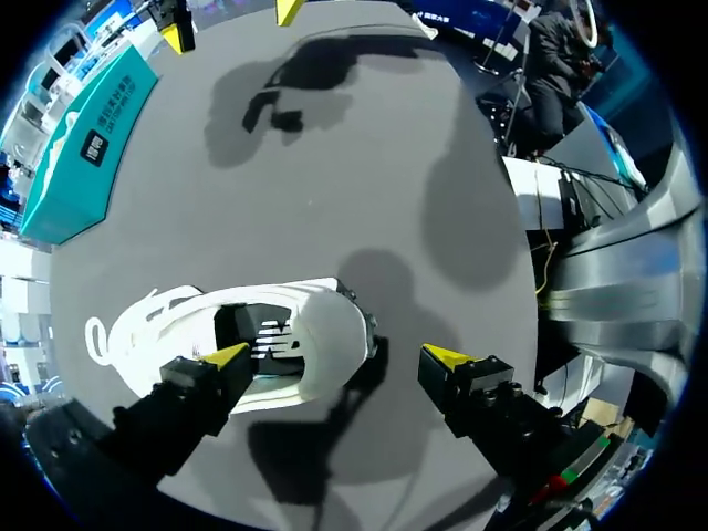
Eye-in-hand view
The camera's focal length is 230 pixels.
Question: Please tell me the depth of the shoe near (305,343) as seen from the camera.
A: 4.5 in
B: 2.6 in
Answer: A: 4.5 in

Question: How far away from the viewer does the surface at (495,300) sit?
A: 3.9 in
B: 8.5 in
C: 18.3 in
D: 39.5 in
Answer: B: 8.5 in

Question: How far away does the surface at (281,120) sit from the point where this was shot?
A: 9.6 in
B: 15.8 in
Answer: A: 9.6 in

